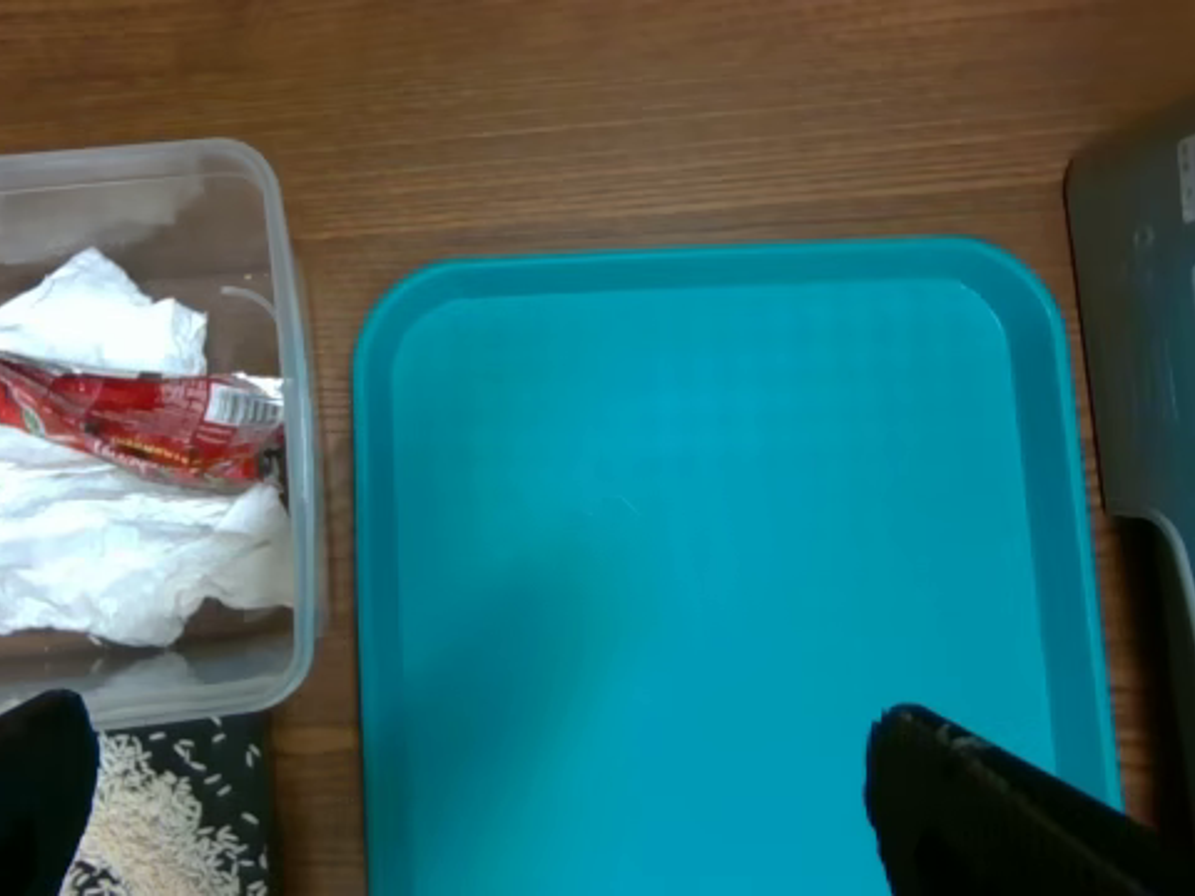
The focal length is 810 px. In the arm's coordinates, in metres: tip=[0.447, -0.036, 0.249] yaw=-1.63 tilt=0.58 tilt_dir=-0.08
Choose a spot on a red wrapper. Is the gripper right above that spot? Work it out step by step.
Red wrapper: at (187, 431)
Going straight down, the gripper lands at: (475, 600)
Gap right in the image ≈ -0.115 m
Gap up in the image ≈ 0.066 m
Image right, in the arm's axes = (cos(yaw), sin(yaw)) = (cos(-1.63), sin(-1.63)) = (-0.059, -0.998)
Image up, in the arm's axes = (-sin(yaw), cos(yaw)) = (0.998, -0.059)
Move = gap right × image right + gap up × image up = -0.115 × (-0.059, -0.998) + 0.066 × (0.998, -0.059) = (0.073, 0.111) m
Target = tip + move = (0.447, -0.036) + (0.073, 0.111) = (0.520, 0.075) m
Distance to move = √(0.073² + 0.111²) = 0.133 m
Lined up (within 0.02 m)? 0.133 ≥ 0.02, so no
